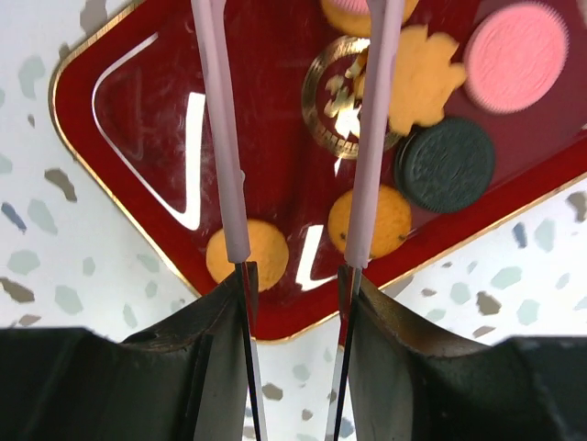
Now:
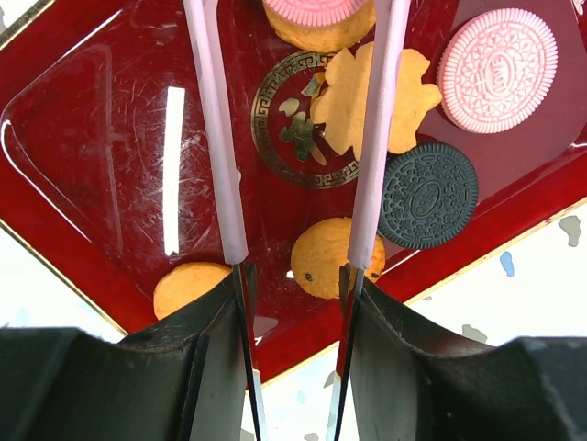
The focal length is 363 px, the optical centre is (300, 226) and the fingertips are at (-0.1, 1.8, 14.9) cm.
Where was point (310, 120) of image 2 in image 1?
[352, 96]
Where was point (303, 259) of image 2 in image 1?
[339, 220]
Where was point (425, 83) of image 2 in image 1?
[453, 64]
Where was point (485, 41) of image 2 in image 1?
[505, 31]
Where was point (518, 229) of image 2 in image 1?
[530, 197]
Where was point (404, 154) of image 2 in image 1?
[432, 127]
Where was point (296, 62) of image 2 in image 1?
[343, 46]
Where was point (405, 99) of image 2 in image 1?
[434, 79]
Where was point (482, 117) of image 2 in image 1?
[501, 96]
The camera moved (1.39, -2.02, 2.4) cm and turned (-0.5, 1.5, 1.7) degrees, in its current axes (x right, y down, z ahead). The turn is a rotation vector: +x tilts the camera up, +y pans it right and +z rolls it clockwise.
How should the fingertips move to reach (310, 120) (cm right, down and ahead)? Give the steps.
Same point in image 1: (352, 96)
Lens distortion: small
Corrected for the turn = (352, 96) rotated by (0.5, -1.5, -1.7) degrees = (339, 91)
Shift in x = 339 - 310 = 29 px
Pixels from centre = 339 - 300 = 39 px
Depth = (focal length * move right - pixels from centre * move ahead) / shift = (363 * 1.39 - 39 * 2.4) / 29 = (504.57 - 93.6) / 29 = 410.97 / 29 = 14.2 cm
Right of the camera = (x - centre x) * depth / focal length = (310 - 300) * 14.2 / 363 = 0.4 cm
Down from the camera = (y - centre y) * depth / focal length = (120 - 226) * 14.2 / 363 = -4.1 cm
From the fingertips = (right, down, depth) - fingertips = (0.4, -4.1, 14.2) - (-0.1, 1.8, 14.9) = (0.5, -5.9, -0.7) cm
Between the fingers? no
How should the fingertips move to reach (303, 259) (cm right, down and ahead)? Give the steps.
Same point in image 1: (339, 220)
Lens distortion: small
Corrected for the turn = (339, 220) rotated by (0.5, -1.5, -1.7) degrees = (329, 216)
Shift in y = 216 - 259 = -43 px
Pixels from centre = 216 - 226 = -10 px
Depth = (focal length * move down - pixels from centre * move ahead) / shift = (363 * (-2.02) - (-10) * 2.4) / (-43) = (-733.26 - (-24)) / (-43) = -709.26 / (-43) = 16.5 cm
Right of the camera = (x - centre x) * depth / focal length = (303 - 300) * 16.5 / 363 = 0.1 cm
Down from the camera = (y - centre y) * depth / focal length = (259 - 226) * 16.5 / 363 = 1.5 cm
From the fingertips = (right, down, depth) - fingertips = (0.1, 1.5, 16.5) - (-0.1, 1.8, 14.9) = (0.2, -0.3, 1.6) cm
Between the fingers? maybe
